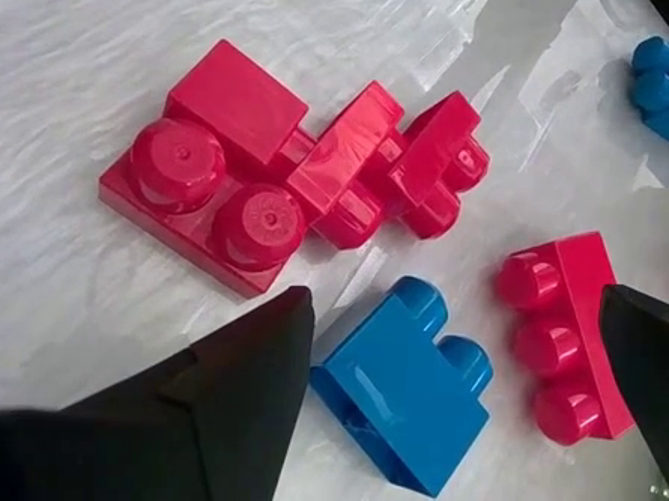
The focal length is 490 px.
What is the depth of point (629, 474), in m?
0.266
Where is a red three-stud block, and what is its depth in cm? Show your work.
Pixel: (573, 342)
Edge pixels: (543, 244), (597, 438)
Apparent span = sqrt((597 - 543)^2 + (438 - 244)^2) = 201 px
Physical span: about 9.3 cm
Distance from the camera = focal length * physical span / apparent span = 490 * 9.3 / 201 = 22.7 cm
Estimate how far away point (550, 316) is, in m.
0.237
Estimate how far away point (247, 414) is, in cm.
7.4
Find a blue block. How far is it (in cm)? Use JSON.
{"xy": [406, 378], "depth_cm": 17.4}
